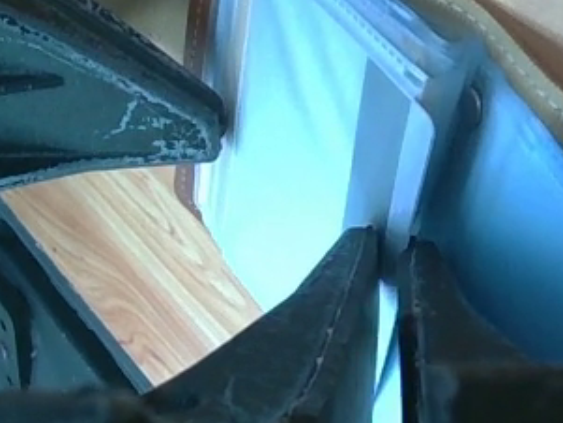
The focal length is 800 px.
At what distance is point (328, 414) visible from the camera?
0.238 ft

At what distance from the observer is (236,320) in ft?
0.770

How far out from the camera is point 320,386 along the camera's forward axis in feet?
0.263

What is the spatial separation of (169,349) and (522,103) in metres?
0.184

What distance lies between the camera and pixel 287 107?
16.4cm

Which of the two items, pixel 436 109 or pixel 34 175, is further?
pixel 34 175

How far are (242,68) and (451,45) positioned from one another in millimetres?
61

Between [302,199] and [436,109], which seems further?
[302,199]

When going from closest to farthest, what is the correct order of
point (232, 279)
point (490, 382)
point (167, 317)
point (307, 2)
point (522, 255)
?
point (490, 382)
point (522, 255)
point (307, 2)
point (232, 279)
point (167, 317)

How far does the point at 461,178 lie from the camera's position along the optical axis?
135 mm

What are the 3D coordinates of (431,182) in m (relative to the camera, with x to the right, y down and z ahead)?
(0.026, -0.005, 0.138)

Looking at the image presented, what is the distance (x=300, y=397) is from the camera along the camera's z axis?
0.251 ft

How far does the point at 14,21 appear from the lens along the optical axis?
15.6 cm

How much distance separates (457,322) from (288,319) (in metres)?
0.021

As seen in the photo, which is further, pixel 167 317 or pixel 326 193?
pixel 167 317

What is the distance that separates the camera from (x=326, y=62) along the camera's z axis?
0.149m

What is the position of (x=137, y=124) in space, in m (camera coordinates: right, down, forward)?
(-0.030, -0.019, 0.177)

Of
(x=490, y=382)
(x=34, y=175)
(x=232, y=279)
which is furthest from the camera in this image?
(x=232, y=279)

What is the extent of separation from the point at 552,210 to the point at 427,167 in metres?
0.023

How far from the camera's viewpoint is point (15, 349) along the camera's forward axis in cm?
39.0

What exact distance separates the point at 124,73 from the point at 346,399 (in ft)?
0.358

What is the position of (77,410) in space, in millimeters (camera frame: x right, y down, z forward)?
(-8, 8, 36)

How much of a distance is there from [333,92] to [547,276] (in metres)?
0.053
